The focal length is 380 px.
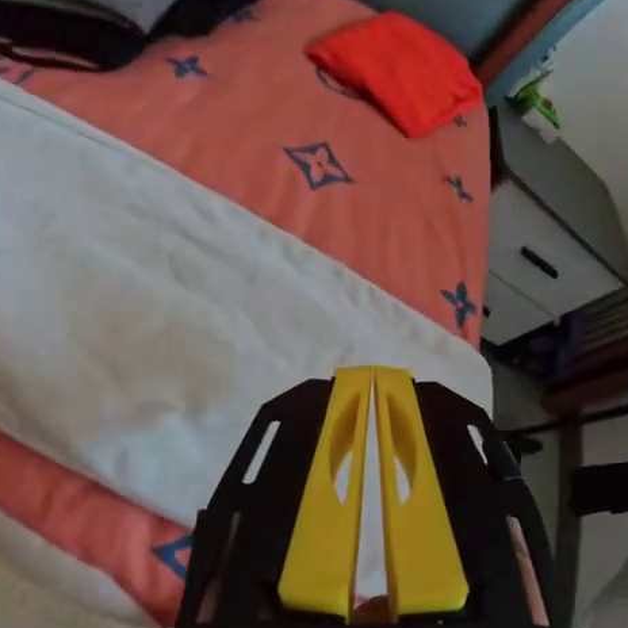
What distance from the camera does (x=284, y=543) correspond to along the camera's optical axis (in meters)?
0.06

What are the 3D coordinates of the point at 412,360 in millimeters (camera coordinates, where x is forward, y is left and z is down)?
(439, -117, 55)

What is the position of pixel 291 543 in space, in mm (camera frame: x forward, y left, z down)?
(63, 5, 42)

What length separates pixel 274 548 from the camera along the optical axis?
0.06 m

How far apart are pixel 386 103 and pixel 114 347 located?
69.8 cm

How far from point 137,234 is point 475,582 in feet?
1.33

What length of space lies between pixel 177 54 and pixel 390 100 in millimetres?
428

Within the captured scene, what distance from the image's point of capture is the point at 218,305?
0.37 metres

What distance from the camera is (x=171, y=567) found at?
0.894 ft

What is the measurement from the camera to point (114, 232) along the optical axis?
0.36 metres

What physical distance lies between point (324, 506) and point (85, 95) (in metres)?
0.65

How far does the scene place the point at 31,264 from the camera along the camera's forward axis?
31.7cm

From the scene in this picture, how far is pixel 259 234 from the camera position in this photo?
1.402 feet

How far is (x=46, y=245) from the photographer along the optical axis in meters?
0.33

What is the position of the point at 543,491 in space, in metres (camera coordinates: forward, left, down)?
(1.725, -1.293, 0.987)

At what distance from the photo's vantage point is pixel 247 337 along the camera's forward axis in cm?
36.4

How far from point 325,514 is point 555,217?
1.31 meters

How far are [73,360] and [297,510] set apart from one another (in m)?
0.31
